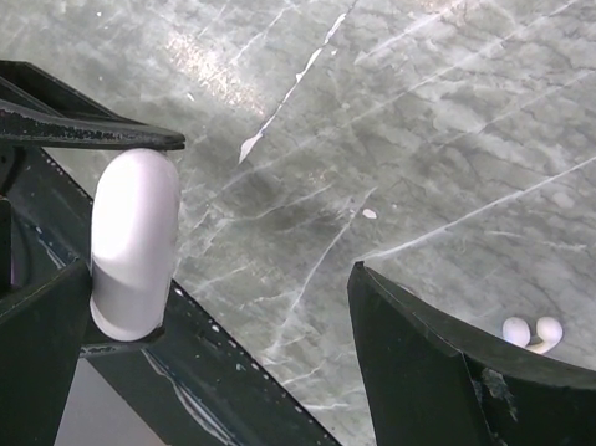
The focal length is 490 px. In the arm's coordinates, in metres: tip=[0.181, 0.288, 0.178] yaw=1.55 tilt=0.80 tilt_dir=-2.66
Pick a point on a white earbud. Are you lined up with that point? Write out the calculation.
White earbud: at (515, 328)
Going straight down, the gripper lands at: (352, 197)
Offset right in the picture ≈ 0.092 m
Offset up in the picture ≈ -0.063 m
Picture right, in the arm's axes = (cos(yaw), sin(yaw)) = (cos(1.55), sin(1.55)) = (0.021, 1.000)
Picture up, in the arm's axes = (-sin(yaw), cos(yaw)) = (-1.000, 0.021)
Move = offset right · picture right + offset up · picture up = 0.092 · (0.021, 1.000) + (-0.063) · (-1.000, 0.021) = (0.065, 0.091) m
Goal = tip + move = (0.181, 0.288) + (0.065, 0.091) = (0.246, 0.379) m
Distance to move = √(0.065² + 0.091²) = 0.112 m
Lined up (within 0.02 m)? 0.112 ≥ 0.02, so no
